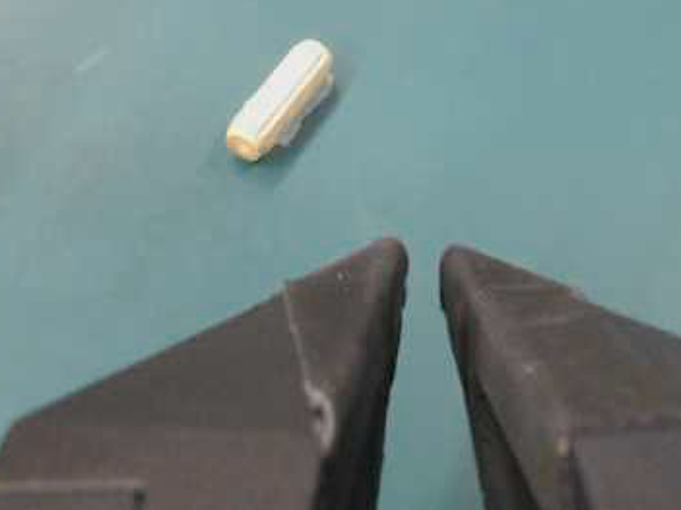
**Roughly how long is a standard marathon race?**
About 42 kilometres.

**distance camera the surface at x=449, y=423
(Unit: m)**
approx. 0.189 m

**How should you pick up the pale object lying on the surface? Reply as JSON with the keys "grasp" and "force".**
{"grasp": "close the jaws across its narrow sides, near the middle", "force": "gentle"}

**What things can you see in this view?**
I can see a small white and tan elongated object on a blue-green surface, and two dark gripper jaws.

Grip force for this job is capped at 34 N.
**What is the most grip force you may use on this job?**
The grip force may not go above 34 N.

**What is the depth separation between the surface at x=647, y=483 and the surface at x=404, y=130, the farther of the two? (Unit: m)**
approx. 0.127 m

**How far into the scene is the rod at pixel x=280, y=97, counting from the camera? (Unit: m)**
approx. 0.204 m

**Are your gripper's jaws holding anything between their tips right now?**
No, they're empty.

